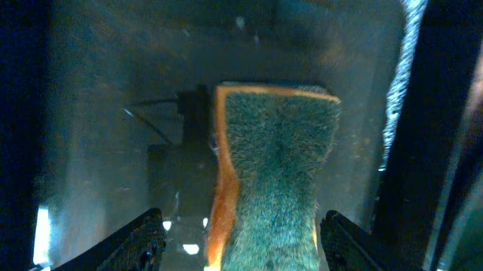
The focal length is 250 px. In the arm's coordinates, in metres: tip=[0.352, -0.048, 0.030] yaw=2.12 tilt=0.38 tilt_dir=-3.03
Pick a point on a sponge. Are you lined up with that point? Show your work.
Sponge: pixel (275, 173)
Spot straight below the gripper: (236, 210)
Error right in the image: about 0.017 m
Error up in the image: about 0.016 m
Image right, in the arm's axes = (cos(yaw), sin(yaw)) = (cos(2.12), sin(2.12)) = (-0.522, 0.853)
Image up, in the arm's axes = (-sin(yaw), cos(yaw)) = (-0.853, -0.522)
Move = error right * image right + error up * image up = 0.017 * (-0.522, 0.853) + 0.016 * (-0.853, -0.522) = (-0.023, 0.006) m
Goal = tip + move = (0.352, -0.048) + (-0.023, 0.006) = (0.329, -0.042) m
Distance to move = sqrt((-0.023)^2 + 0.006^2) = 0.024 m
Lined up (within 0.02 m)? 0.024 >= 0.02, so no
